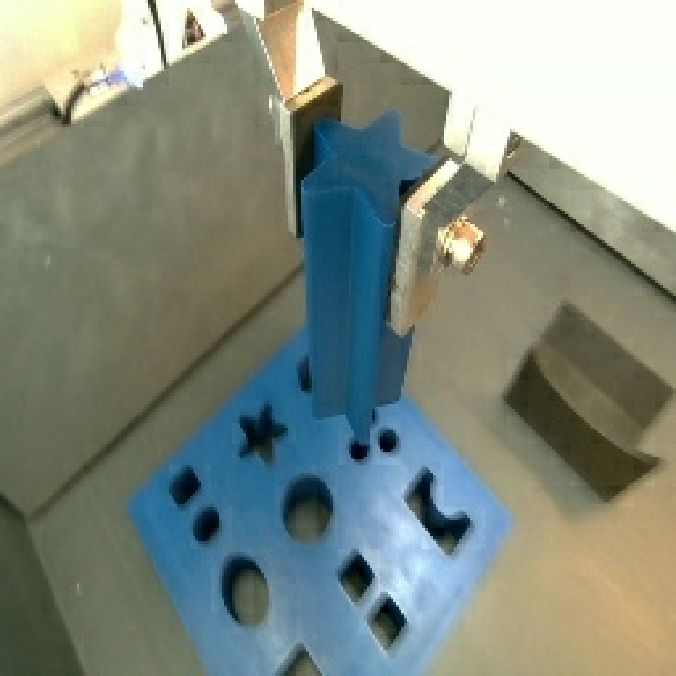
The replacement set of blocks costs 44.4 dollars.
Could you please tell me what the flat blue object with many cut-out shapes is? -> A shape-sorting board
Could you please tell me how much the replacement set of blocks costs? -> The replacement set of blocks costs 44.4 dollars.
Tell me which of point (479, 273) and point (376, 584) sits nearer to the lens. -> point (376, 584)
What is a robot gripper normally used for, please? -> It is normally used for grasping, holding and moving objects.
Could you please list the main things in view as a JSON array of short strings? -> ["metal gripper fingers", "blue star-shaped block", "blue board with shaped holes", "dark block with a curved cutout", "grey bin"]
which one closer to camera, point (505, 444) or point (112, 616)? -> point (112, 616)
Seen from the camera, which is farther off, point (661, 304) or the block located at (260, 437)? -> point (661, 304)
